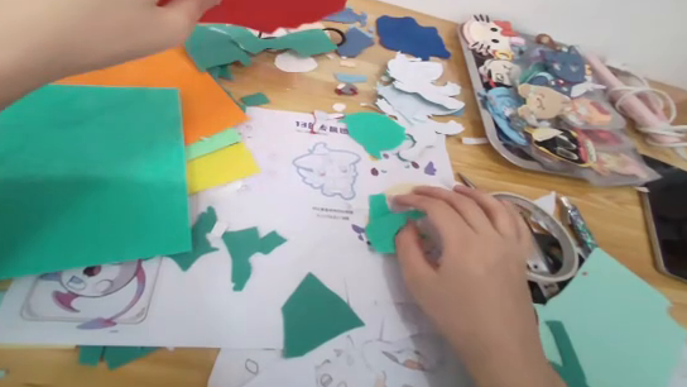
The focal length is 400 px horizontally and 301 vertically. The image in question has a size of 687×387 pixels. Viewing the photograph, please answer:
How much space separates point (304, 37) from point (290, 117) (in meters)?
0.12

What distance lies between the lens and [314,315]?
0.28 metres

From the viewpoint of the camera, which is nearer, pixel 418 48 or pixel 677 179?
pixel 418 48

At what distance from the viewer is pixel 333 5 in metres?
0.29

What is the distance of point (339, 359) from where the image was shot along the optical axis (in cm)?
28.2

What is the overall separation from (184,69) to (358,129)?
0.16 m

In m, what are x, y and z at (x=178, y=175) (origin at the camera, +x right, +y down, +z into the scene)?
(-0.107, -0.014, 0.255)

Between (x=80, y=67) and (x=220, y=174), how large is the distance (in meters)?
0.16

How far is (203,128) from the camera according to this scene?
0.903 feet

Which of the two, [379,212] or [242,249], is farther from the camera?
[379,212]

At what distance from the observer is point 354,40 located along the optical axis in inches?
15.32

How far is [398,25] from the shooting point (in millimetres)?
431

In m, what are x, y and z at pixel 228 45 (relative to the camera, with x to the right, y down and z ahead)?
(-0.096, -0.163, 0.300)

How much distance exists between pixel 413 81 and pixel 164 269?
305 millimetres

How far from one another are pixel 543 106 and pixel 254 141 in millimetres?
300

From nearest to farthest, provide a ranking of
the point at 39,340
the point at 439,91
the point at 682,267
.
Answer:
the point at 39,340, the point at 439,91, the point at 682,267

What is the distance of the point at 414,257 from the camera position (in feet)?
0.97

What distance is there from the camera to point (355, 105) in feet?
1.17

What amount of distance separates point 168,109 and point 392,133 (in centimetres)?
19.5

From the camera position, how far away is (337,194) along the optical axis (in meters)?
0.32

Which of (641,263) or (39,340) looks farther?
(641,263)

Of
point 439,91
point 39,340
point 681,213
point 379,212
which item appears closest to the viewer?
point 39,340

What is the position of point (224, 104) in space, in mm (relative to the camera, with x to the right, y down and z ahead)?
(-92, -89, 292)
